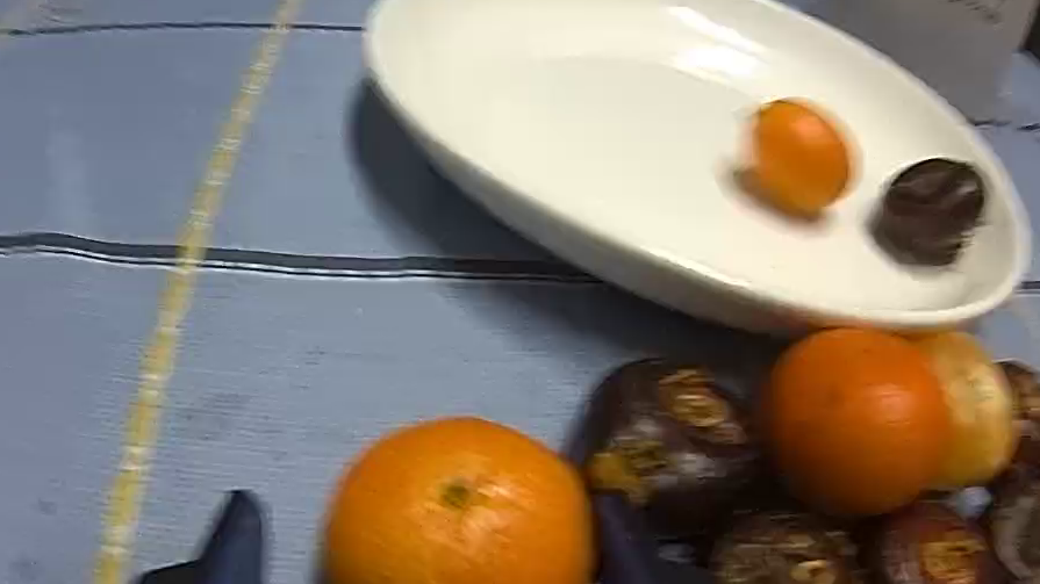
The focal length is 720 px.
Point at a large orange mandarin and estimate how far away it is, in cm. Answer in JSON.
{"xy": [458, 527], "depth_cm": 10.4}
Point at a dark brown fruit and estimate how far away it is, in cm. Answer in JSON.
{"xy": [787, 569], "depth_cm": 11.8}
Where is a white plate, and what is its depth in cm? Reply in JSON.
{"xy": [587, 98], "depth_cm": 26.8}
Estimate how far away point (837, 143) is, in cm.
20.8
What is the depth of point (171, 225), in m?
0.206
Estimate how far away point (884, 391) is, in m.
0.125
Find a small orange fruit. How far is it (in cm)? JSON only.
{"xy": [800, 150], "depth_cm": 20.8}
